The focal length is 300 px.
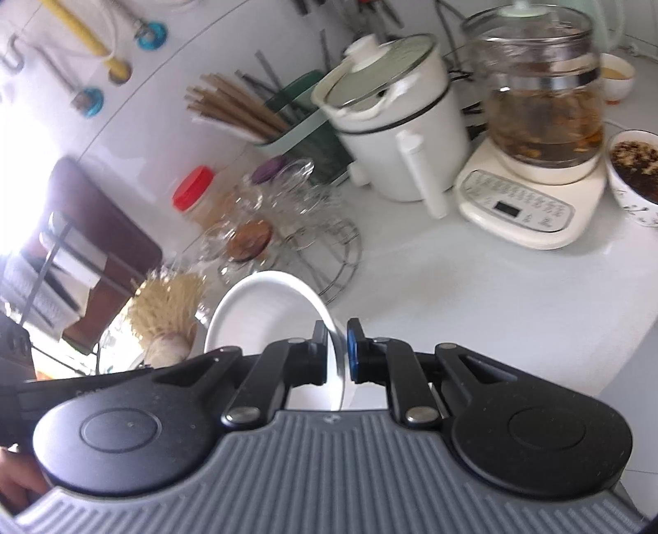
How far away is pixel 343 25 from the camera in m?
0.414

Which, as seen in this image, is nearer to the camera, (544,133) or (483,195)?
(544,133)

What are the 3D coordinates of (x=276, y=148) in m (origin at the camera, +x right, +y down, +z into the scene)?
(-0.087, -0.160, 0.442)

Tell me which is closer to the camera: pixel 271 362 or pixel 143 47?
pixel 271 362

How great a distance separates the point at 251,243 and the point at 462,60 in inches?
24.31

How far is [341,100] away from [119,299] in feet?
1.775

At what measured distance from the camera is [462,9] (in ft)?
1.571

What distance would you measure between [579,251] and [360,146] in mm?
287

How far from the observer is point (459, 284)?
1.014 feet

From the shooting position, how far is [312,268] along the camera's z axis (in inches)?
16.71

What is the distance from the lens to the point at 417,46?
0.914 ft

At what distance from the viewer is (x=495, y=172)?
32.2cm

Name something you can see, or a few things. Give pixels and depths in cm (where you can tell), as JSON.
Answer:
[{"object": "glass kettle", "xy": [543, 95]}, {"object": "white countertop", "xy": [473, 296], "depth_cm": 29.3}, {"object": "white electric pot", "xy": [395, 123], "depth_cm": 30.8}]

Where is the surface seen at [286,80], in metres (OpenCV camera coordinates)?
(-0.084, -0.310, 0.482)

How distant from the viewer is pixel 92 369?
1.673 feet

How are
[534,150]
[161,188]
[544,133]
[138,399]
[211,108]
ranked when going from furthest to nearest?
[161,188] > [211,108] > [534,150] > [544,133] > [138,399]

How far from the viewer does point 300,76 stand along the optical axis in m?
0.484

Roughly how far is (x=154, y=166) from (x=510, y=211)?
1.860 feet
